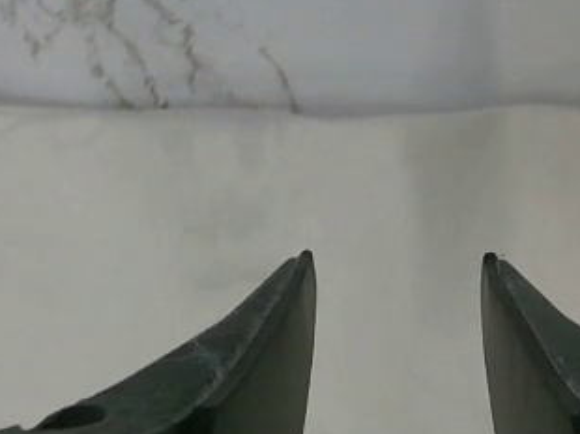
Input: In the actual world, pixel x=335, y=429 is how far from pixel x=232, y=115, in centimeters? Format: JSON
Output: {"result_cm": 10.0}
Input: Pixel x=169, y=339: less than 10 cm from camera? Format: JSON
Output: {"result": false}
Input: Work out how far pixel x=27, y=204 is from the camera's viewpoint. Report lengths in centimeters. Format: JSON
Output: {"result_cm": 23.3}
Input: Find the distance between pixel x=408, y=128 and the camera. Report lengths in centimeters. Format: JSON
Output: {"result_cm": 20.9}
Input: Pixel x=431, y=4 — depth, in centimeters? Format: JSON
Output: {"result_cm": 20.2}
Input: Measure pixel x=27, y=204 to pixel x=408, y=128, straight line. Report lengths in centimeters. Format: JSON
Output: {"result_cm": 11.7}
